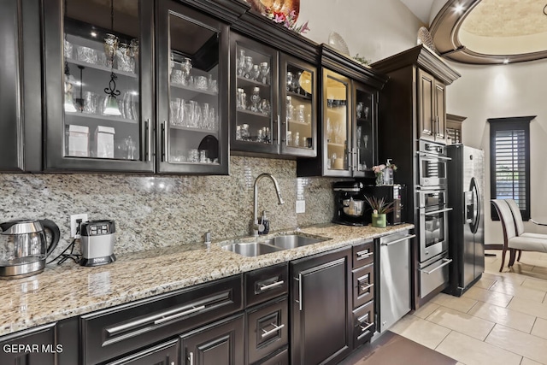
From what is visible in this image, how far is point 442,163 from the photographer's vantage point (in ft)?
10.7

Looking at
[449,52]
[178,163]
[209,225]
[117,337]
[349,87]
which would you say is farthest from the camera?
[449,52]

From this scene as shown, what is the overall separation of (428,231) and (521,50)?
14.9 ft

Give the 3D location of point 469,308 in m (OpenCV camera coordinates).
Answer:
(2.05, 1.31, 2.93)

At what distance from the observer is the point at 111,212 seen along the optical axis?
1.57 meters

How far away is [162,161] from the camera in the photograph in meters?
1.44

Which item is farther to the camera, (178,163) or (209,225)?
(209,225)

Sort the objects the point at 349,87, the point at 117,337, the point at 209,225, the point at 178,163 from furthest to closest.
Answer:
the point at 349,87
the point at 209,225
the point at 178,163
the point at 117,337

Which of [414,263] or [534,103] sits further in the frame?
[534,103]

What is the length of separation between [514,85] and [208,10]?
6.10 metres

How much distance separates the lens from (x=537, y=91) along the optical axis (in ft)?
16.5

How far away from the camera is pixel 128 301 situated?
3.40 feet

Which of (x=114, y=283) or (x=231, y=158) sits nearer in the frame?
(x=114, y=283)

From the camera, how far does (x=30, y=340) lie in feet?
2.83

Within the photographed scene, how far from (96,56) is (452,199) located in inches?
145

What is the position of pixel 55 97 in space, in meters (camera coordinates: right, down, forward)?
(-0.89, -0.35, 1.15)

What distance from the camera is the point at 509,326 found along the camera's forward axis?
2.53 metres

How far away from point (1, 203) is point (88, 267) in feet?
1.58

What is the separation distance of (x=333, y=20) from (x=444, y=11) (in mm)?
1843

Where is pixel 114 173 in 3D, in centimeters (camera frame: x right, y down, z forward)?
(-74, -4, 131)

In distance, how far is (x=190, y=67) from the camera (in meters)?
1.64

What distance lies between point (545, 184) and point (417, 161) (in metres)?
3.96

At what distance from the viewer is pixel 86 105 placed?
129cm
